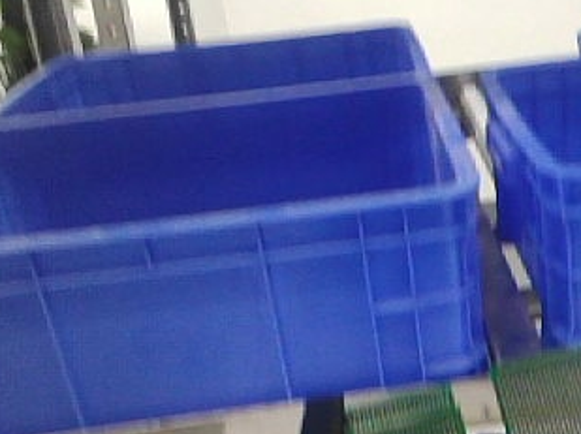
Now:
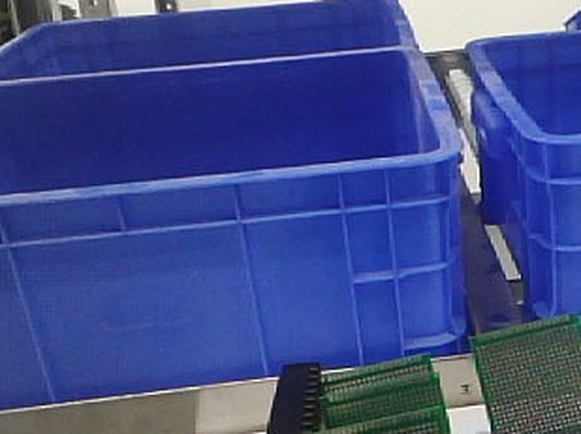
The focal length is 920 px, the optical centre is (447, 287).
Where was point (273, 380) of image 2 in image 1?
[299, 411]
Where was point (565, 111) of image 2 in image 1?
[578, 137]
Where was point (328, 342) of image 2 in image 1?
[349, 369]
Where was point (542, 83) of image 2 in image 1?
[556, 108]
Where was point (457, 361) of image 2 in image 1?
[477, 386]
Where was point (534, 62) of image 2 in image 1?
[548, 88]
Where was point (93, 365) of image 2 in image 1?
[121, 396]
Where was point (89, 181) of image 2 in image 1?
[113, 212]
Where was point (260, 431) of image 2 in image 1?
out of view
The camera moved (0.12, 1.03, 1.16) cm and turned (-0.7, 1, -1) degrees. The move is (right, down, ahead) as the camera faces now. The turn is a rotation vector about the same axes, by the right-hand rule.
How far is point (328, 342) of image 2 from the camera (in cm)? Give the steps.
In image 1: (349, 369)
Lens distortion: small
With the camera's turn undone = (349, 369) rotated by (0.7, -1, 1) degrees = (332, 356)
Shift in y = 356 - 342 = 14 px
Pixels from centre = 356 - 287 = 69 px
Depth = (focal length · move down - pixels from centre · move ahead) / shift = (920 · 1.03 - 69 · 1.16) / 14 = (947.6 - 80.04) / 14 = 867.56 / 14 = 62.0 cm
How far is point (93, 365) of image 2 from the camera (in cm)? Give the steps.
In image 1: (121, 396)
Lens distortion: small
With the camera's turn undone = (121, 396) rotated by (0.7, -1, 1) degrees = (101, 379)
Shift in y = 379 - 365 = 14 px
Pixels from centre = 379 - 287 = 92 px
Depth = (focal length · move down - pixels from centre · move ahead) / shift = (920 · 1.03 - 92 · 1.16) / 14 = (947.6 - 106.72) / 14 = 840.88 / 14 = 60.1 cm
